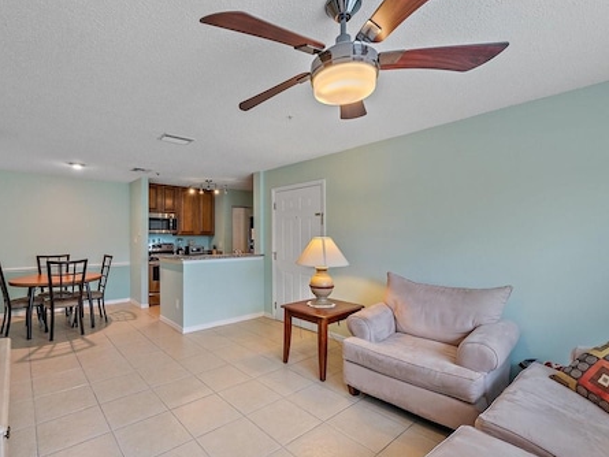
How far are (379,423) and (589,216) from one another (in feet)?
6.90

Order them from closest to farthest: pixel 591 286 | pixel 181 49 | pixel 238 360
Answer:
pixel 181 49 → pixel 591 286 → pixel 238 360

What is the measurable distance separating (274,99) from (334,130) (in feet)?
3.18

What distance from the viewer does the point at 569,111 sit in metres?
2.63

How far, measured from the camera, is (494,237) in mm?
2922

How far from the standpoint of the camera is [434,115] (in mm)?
2951

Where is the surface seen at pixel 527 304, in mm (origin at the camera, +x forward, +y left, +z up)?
(2760, -1728, -615)

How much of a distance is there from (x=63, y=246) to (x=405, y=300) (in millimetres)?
5465

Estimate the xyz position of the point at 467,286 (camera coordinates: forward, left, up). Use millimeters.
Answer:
(3054, -1424, -536)

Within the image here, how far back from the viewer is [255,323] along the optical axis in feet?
14.7

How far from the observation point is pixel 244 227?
726 cm

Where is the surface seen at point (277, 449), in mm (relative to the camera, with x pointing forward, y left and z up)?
(1875, 194, -1379)

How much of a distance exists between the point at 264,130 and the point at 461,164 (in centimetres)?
187

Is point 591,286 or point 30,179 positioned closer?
point 591,286

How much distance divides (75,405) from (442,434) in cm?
268

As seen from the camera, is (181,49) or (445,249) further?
(445,249)

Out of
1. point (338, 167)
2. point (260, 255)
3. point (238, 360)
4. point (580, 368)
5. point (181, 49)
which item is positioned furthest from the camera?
point (260, 255)

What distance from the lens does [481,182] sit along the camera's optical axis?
118 inches

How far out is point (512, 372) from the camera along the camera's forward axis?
109 inches

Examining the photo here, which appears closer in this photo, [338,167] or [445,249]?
[445,249]

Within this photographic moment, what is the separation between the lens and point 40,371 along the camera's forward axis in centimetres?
256

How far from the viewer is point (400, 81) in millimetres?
2247

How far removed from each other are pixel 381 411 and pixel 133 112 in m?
3.12
